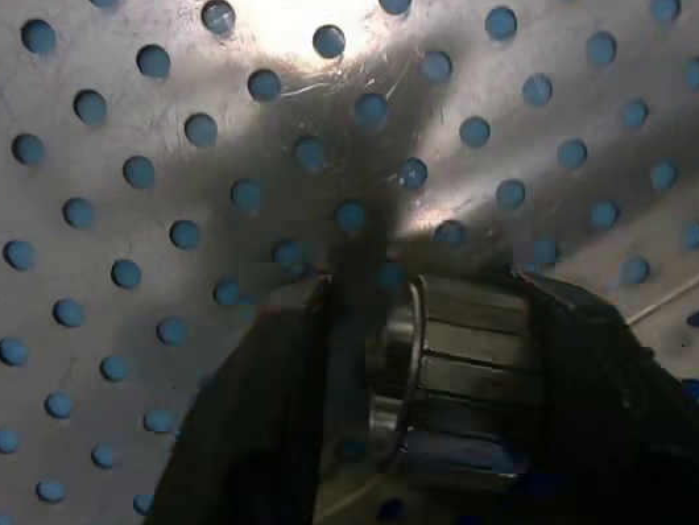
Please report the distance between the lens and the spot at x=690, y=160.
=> 0.100 m.
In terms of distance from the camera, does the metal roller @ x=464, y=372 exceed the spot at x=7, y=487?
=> Nope.
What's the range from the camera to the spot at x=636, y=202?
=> 0.101 m.
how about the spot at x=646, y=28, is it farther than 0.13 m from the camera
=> Nope.
